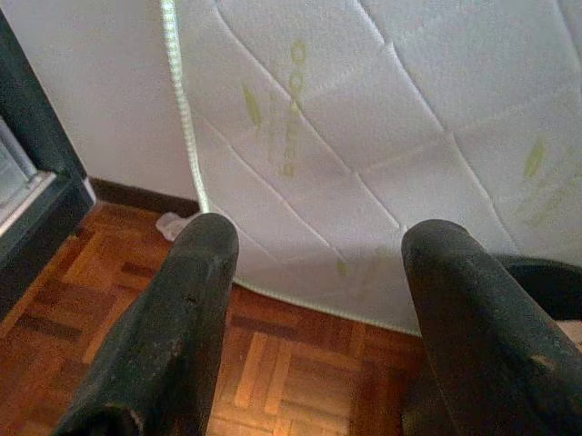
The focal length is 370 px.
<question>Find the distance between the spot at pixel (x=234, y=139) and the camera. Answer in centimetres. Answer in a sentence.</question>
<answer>In this image, the depth of the spot at pixel (x=234, y=139) is roughly 42.8cm.</answer>
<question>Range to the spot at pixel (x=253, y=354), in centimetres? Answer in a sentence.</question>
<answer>The spot at pixel (x=253, y=354) lies at roughly 66.7cm from the camera.</answer>
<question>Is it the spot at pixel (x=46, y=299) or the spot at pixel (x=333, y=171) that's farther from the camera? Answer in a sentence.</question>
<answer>Between the spot at pixel (x=46, y=299) and the spot at pixel (x=333, y=171), the more distant from the lens is the spot at pixel (x=46, y=299).</answer>
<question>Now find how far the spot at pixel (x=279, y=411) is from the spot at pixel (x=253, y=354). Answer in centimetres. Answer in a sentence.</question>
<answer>A string stretched from the spot at pixel (x=253, y=354) to the spot at pixel (x=279, y=411) would measure 10.6cm.</answer>
